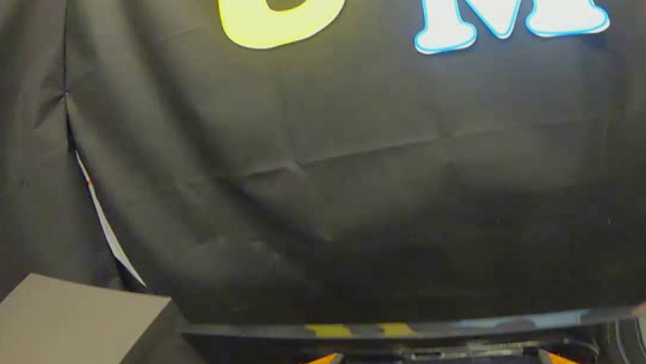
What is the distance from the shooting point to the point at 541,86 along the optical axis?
0.598 meters

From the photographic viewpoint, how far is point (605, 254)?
661mm

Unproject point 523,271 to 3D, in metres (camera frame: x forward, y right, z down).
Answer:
(0.724, 0.421, 0.220)

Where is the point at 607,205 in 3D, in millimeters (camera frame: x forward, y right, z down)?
(627, 567, 46)

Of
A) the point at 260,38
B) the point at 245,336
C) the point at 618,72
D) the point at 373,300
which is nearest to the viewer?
the point at 245,336

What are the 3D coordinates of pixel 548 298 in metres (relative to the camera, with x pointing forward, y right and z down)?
(0.732, 0.500, 0.307)

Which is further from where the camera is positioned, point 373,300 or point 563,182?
point 373,300

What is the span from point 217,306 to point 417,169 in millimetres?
684

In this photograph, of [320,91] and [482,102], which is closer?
[482,102]

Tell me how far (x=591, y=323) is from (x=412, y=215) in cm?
60.8

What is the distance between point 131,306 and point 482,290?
71.7 centimetres

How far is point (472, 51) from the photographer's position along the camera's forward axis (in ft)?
2.056

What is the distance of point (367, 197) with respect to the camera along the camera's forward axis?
30.75 inches

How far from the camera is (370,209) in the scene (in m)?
0.787

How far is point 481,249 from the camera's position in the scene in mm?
735

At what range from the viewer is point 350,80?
2.395ft

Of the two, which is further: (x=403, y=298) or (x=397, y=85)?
(x=403, y=298)

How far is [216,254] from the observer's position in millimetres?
939

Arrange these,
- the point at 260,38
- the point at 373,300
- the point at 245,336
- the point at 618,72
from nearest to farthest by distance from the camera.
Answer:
the point at 245,336 < the point at 618,72 < the point at 260,38 < the point at 373,300

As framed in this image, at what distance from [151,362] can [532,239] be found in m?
0.718

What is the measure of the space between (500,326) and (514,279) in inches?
26.14

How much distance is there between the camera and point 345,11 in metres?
0.696

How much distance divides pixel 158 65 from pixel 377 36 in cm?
50.8
